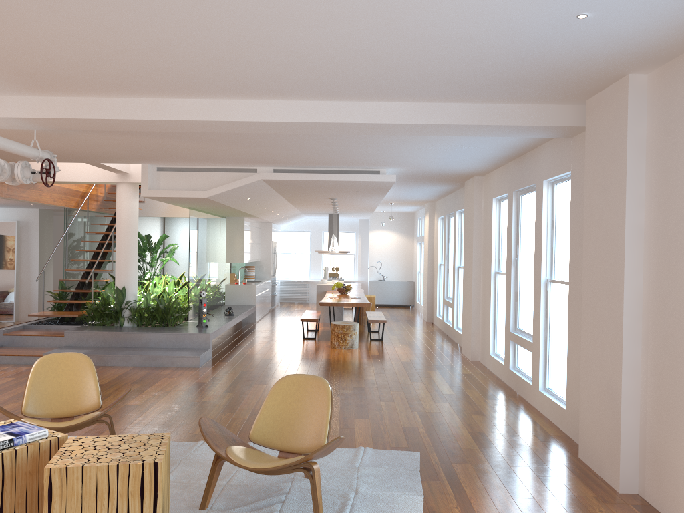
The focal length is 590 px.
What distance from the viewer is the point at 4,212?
12.3 meters

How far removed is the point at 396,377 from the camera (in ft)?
24.6

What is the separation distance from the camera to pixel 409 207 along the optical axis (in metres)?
15.0

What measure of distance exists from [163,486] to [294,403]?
109cm

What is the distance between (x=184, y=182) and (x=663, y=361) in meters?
6.27

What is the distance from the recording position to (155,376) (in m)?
7.30

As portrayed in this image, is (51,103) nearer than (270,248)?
Yes

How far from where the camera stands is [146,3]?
2.92 metres

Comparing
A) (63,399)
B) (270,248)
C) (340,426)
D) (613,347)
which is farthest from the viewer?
(270,248)

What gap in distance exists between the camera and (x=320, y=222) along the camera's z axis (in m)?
17.9

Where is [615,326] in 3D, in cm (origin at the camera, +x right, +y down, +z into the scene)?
(188, 48, 406)

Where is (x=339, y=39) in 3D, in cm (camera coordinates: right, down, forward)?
(-1, -124, 338)

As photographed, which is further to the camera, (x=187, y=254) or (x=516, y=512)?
(x=187, y=254)

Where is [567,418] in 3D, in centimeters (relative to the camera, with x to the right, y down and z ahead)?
(199, 143, 523)

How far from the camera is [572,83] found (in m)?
4.18

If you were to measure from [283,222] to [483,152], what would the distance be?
1002cm

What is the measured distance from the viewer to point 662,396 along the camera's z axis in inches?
145

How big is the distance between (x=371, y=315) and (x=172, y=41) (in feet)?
26.5

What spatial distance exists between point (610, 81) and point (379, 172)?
420 cm

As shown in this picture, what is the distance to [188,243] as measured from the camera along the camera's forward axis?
44.1ft

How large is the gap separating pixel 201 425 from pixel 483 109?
3.20 metres

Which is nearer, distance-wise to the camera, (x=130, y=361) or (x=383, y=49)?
(x=383, y=49)

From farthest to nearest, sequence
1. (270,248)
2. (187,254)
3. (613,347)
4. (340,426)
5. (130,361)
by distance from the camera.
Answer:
1. (270,248)
2. (187,254)
3. (130,361)
4. (340,426)
5. (613,347)
